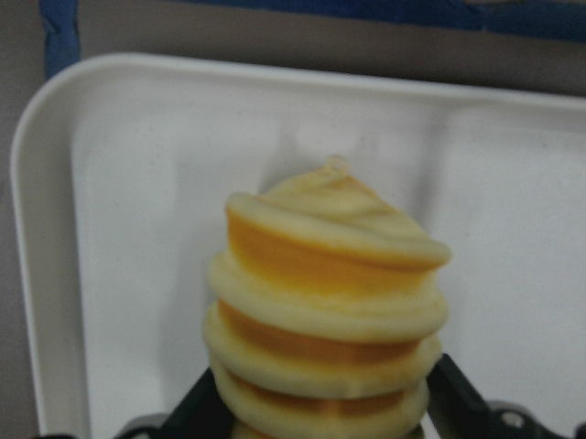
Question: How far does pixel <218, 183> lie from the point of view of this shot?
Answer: 0.127 meters

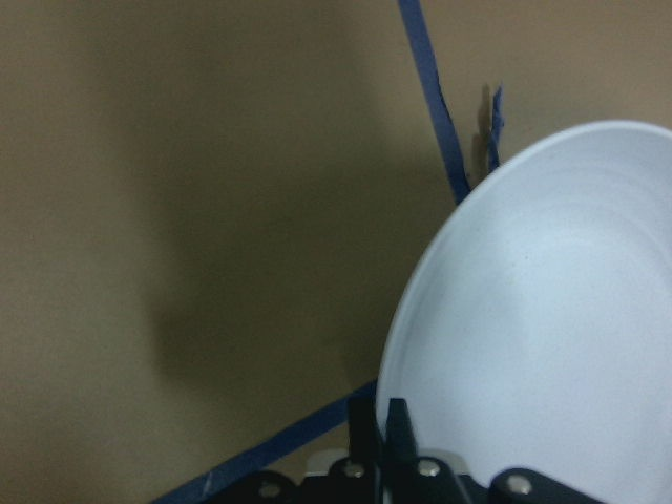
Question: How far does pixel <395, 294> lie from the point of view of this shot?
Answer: 0.196 meters

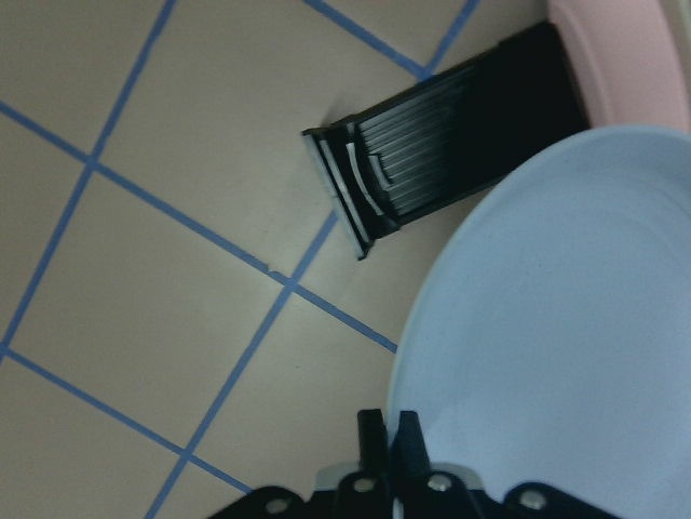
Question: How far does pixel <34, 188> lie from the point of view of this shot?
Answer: 0.488 meters

